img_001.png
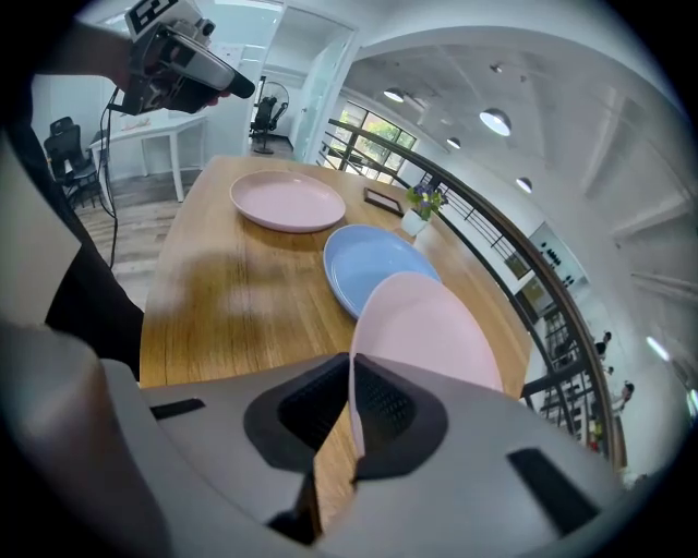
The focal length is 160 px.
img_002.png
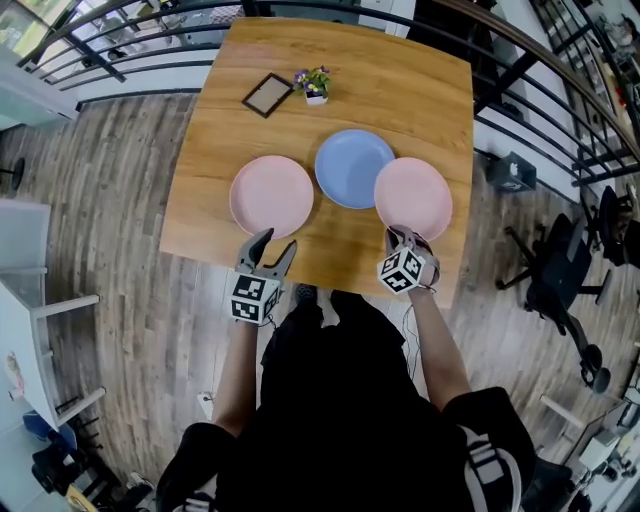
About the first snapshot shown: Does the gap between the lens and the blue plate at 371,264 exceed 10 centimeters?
yes
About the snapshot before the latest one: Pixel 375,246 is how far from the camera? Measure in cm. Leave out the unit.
34.4
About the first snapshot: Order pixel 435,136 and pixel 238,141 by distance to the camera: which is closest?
pixel 238,141
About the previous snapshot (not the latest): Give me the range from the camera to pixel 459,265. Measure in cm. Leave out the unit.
50.2
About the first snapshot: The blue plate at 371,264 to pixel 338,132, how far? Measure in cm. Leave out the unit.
458.7
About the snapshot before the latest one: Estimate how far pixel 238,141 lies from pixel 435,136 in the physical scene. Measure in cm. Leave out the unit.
567.2
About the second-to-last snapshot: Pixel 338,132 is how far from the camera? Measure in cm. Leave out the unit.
325.8
